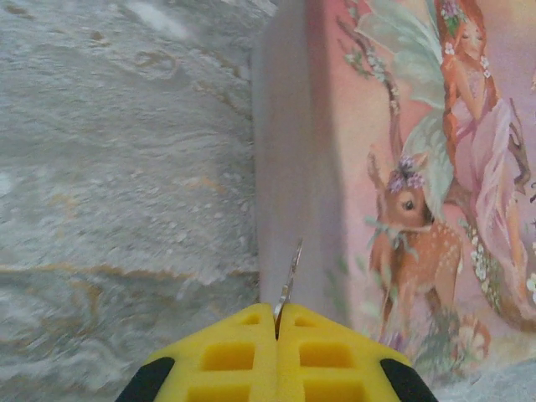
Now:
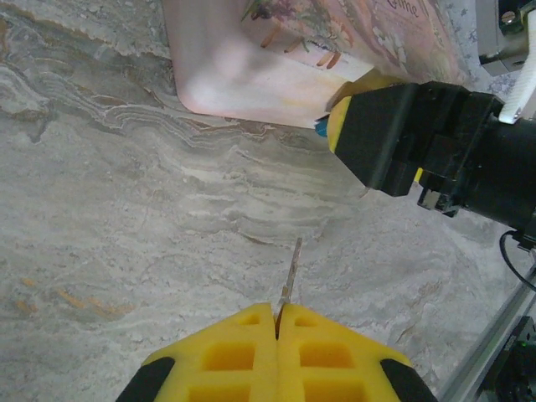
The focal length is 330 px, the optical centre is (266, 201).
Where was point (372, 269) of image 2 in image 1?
out of view
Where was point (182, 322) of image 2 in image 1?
out of view
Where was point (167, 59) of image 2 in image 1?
[253, 272]
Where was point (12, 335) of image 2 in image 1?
out of view
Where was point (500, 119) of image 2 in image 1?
moved
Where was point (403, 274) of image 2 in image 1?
out of view
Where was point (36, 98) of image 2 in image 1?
[117, 366]
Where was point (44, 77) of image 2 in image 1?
[127, 339]
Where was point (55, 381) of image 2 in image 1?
out of view
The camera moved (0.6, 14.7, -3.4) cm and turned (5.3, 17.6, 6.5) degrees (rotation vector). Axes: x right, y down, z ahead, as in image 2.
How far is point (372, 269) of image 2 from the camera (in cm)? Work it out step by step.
In image 1: out of view, so can't triangulate
Depth by eye ≈ 28.3 cm
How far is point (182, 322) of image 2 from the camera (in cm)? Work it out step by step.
In image 1: out of view, so can't triangulate
Depth by eye ≈ 16.9 cm
